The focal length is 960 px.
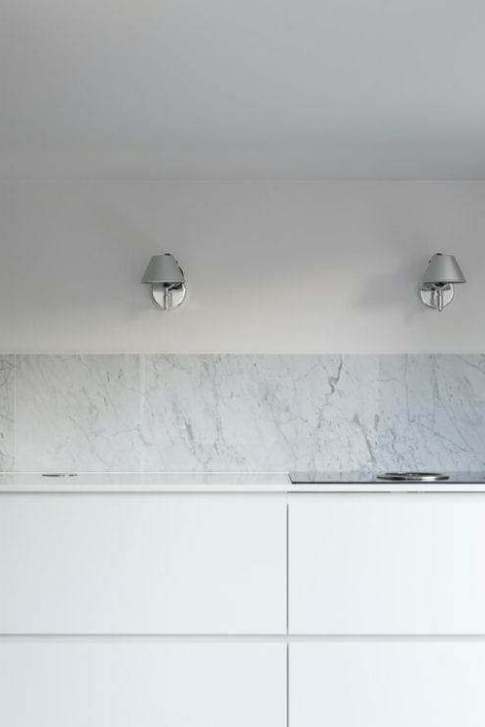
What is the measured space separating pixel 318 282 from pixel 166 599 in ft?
4.83

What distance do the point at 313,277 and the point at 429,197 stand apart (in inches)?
23.1

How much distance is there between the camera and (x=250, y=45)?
257 centimetres

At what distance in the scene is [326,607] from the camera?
10.3 ft

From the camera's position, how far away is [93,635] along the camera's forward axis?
3.15m

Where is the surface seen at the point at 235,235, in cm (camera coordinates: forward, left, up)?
(396, 3, 53)

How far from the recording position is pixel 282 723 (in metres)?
3.11

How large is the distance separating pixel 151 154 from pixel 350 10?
4.61ft

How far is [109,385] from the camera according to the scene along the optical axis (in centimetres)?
391

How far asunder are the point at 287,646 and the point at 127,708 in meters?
0.56

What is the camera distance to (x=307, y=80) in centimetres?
283

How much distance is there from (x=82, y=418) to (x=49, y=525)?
0.77 metres

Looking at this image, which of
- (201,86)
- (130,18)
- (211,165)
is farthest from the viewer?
(211,165)

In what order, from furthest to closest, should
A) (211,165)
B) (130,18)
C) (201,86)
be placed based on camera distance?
(211,165), (201,86), (130,18)

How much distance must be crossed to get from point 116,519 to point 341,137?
1.53m

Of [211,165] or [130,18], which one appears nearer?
[130,18]

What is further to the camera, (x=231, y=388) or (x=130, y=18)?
(x=231, y=388)

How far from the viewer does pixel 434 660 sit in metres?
3.11

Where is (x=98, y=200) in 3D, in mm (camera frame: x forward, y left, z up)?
(3983, 588, 665)

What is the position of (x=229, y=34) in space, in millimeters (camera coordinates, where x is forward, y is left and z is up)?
(2501, 33, 843)

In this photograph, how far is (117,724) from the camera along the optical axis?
3117 millimetres

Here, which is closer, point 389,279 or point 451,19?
point 451,19

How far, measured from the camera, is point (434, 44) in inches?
101
